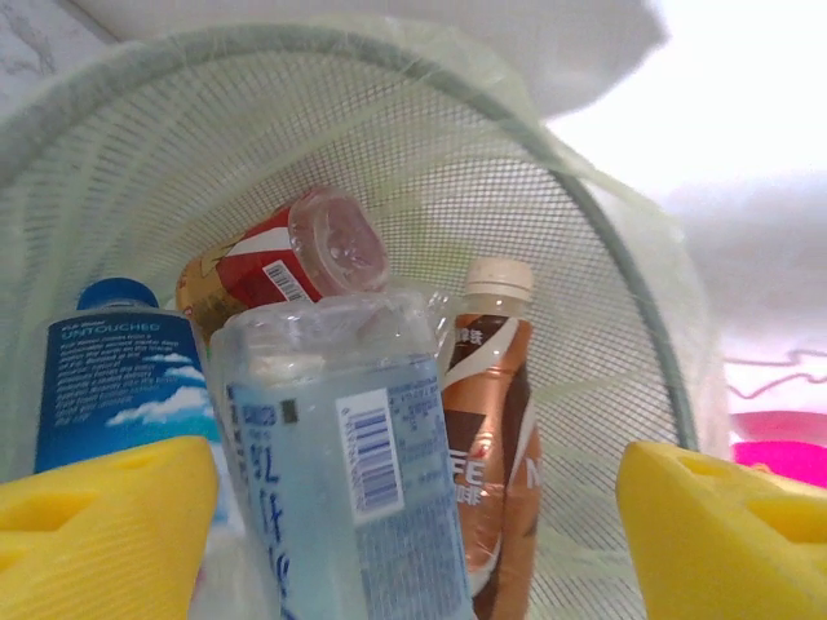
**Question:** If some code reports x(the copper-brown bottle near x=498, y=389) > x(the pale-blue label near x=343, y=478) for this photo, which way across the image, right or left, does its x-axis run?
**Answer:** right

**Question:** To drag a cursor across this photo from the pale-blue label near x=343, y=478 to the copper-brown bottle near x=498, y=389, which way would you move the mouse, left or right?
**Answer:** right

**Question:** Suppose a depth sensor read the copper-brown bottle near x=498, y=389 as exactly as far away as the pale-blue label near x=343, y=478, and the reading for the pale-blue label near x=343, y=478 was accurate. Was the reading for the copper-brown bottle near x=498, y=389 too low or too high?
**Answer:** too low

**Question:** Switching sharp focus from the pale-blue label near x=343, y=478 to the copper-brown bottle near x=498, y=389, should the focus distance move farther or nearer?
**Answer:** farther

